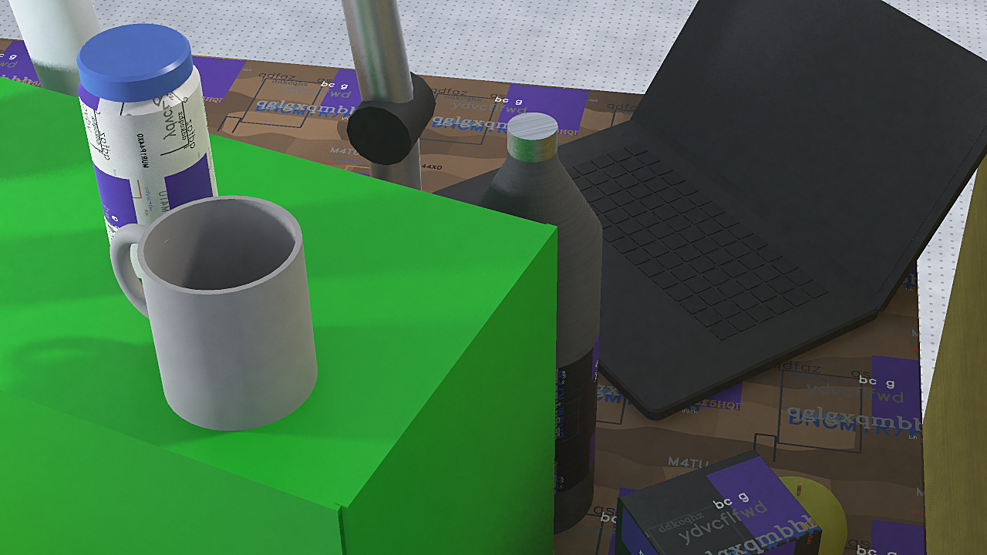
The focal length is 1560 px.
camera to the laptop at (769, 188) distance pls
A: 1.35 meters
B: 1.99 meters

A

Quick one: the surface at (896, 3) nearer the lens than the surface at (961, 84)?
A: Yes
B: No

B

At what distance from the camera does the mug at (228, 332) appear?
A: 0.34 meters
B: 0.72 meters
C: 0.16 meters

B

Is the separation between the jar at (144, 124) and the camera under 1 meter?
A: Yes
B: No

A

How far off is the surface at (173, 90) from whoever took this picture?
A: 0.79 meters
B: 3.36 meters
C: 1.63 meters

A

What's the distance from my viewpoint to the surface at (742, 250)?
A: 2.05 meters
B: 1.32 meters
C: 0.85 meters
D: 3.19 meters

B

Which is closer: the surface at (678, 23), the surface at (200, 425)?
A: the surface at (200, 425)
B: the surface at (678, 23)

A

